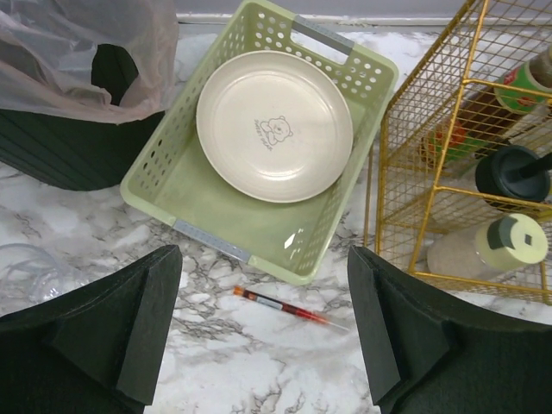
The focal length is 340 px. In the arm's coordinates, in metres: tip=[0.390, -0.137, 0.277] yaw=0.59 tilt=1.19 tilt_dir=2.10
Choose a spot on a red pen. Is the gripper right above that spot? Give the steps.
Red pen: at (242, 292)
Spot straight below the gripper: (239, 295)
Offset right in the image: about 0.004 m
Offset up in the image: about 0.004 m
Image right, in the arm's axes = (cos(yaw), sin(yaw)) = (cos(0.59), sin(0.59)) = (0.831, 0.556)
Image up, in the arm's axes = (-sin(yaw), cos(yaw)) = (-0.556, 0.831)
Move = offset right * image right + offset up * image up = 0.004 * (0.831, 0.556) + 0.004 * (-0.556, 0.831) = (0.001, 0.006) m
Target = tip + move = (0.390, -0.137) + (0.001, 0.006) = (0.391, -0.131) m
Distance to move = sqrt(0.001^2 + 0.006^2) = 0.006 m
Lined up (within 0.02 m)? 0.006 < 0.02, so yes
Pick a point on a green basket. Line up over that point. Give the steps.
Green basket: at (171, 183)
Spot straight below the gripper: (239, 295)
Offset right in the image: about -0.089 m
Offset up in the image: about 0.133 m
Image right, in the arm's axes = (cos(yaw), sin(yaw)) = (cos(0.59), sin(0.59)) = (0.831, 0.556)
Image up, in the arm's axes = (-sin(yaw), cos(yaw)) = (-0.556, 0.831)
Move = offset right * image right + offset up * image up = -0.089 * (0.831, 0.556) + 0.133 * (-0.556, 0.831) = (-0.148, 0.061) m
Target = tip + move = (0.390, -0.137) + (-0.148, 0.061) = (0.242, -0.076) m
Distance to move = sqrt((-0.148)^2 + 0.061^2) = 0.160 m
Lined up before moving (within 0.02 m)? 0.160 >= 0.02, so no
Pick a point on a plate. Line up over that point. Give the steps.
Plate: at (274, 124)
Spot straight below the gripper: (239, 295)
Offset right in the image: about 0.038 m
Offset up in the image: about 0.222 m
Image right, in the arm's axes = (cos(yaw), sin(yaw)) = (cos(0.59), sin(0.59)) = (0.831, 0.556)
Image up, in the arm's axes = (-sin(yaw), cos(yaw)) = (-0.556, 0.831)
Move = offset right * image right + offset up * image up = 0.038 * (0.831, 0.556) + 0.222 * (-0.556, 0.831) = (-0.092, 0.206) m
Target = tip + move = (0.390, -0.137) + (-0.092, 0.206) = (0.298, 0.069) m
Distance to move = sqrt((-0.092)^2 + 0.206^2) = 0.226 m
Lined up before moving (within 0.02 m)? 0.226 >= 0.02, so no
